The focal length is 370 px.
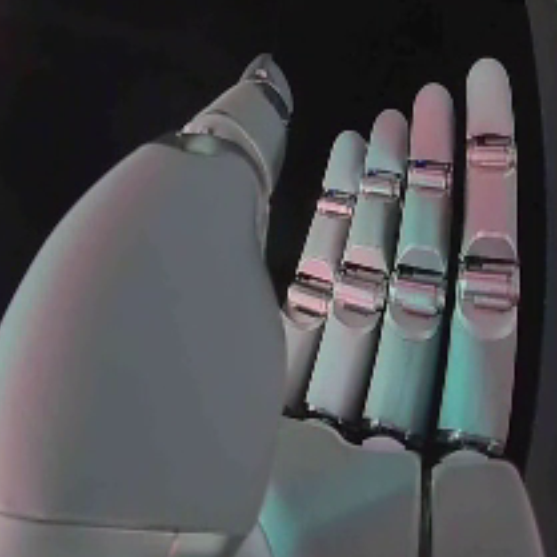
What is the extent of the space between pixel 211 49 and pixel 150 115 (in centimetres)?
15.5

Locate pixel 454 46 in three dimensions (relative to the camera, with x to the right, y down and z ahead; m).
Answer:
(0.313, -0.303, 0.530)

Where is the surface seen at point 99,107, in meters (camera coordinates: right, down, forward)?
(-0.361, -0.272, 0.635)

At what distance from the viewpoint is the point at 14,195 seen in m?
0.658

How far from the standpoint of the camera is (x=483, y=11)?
0.524 metres

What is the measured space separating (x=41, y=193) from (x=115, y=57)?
0.285 meters

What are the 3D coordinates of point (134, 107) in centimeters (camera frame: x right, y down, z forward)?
(-27.6, -26.0, 62.1)

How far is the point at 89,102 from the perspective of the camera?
640 mm

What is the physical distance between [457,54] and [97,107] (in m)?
0.692

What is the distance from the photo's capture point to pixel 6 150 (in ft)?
2.202

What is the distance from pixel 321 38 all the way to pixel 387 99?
147 mm

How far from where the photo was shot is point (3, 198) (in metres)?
0.663

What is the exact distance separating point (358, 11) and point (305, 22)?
9.8 cm

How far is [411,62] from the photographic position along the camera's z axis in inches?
21.23

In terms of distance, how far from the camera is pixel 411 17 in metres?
0.541

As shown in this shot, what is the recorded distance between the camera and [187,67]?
23.92 inches

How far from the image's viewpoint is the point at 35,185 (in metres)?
0.650
